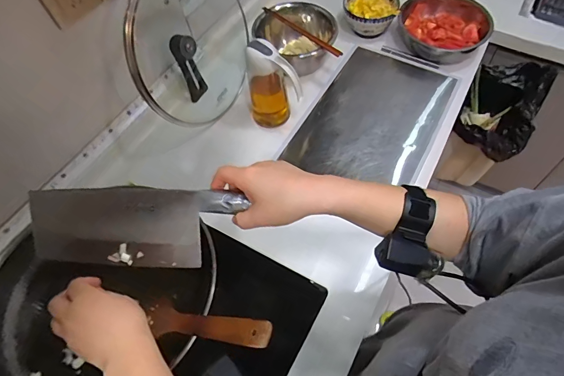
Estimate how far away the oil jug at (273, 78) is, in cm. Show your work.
Opposite edges: (263, 39), (272, 128)
True size ≈ 18.2 cm
Size in the image = sqrt((272 - 263)^2 + (128 - 39)^2) = 89 px
Focal length ≈ 370 px
Distance = focal length * true size / size in the image = 370 * 18.2 / 89 = 75.7 cm
